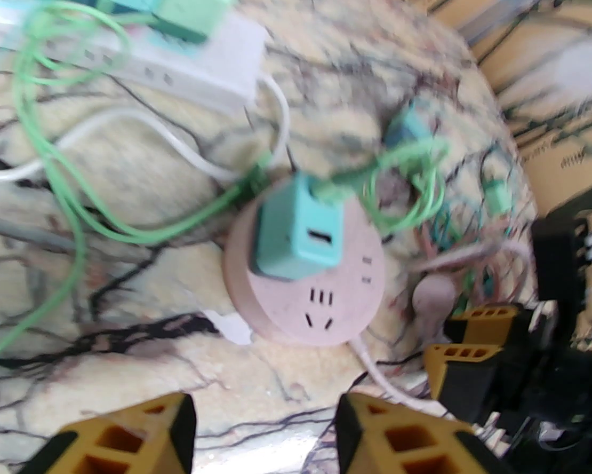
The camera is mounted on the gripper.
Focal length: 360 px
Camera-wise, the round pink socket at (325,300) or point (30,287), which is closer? point (30,287)
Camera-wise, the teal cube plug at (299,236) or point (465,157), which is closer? the teal cube plug at (299,236)
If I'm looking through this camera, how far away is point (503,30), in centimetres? 56.5cm
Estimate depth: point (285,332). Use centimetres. 17.8cm
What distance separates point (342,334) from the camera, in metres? 0.198m
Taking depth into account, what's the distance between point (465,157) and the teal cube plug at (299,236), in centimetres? 35.6cm
